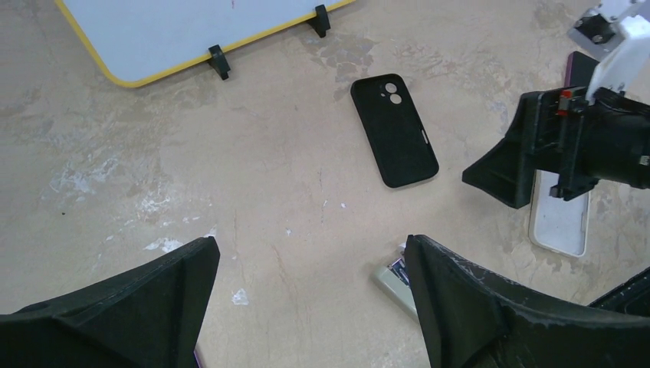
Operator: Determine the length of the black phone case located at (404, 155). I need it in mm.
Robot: roughly 152 millimetres
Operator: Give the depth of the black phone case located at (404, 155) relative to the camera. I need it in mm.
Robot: roughly 418 millimetres
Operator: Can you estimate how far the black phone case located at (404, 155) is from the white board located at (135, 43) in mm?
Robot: roughly 327 millimetres
